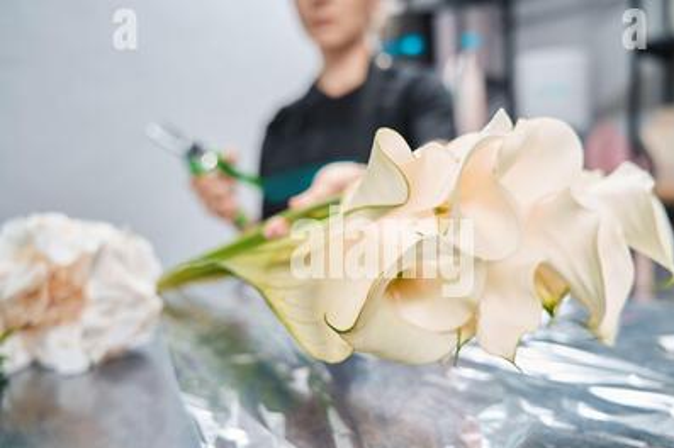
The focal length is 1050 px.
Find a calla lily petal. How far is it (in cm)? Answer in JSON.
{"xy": [571, 248], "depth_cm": 80.9}
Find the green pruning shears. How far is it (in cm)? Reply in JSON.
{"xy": [201, 160], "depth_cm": 145.3}
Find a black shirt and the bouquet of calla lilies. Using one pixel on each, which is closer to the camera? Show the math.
Black shirt: pixel (350, 128), depth ~ 172.3 cm
Bouquet of calla lilies: pixel (455, 248), depth ~ 77.5 cm
Depths: 77.5 < 172.3
Closer: bouquet of calla lilies
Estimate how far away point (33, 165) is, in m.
1.271
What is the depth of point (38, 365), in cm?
108.4
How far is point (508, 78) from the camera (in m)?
2.402
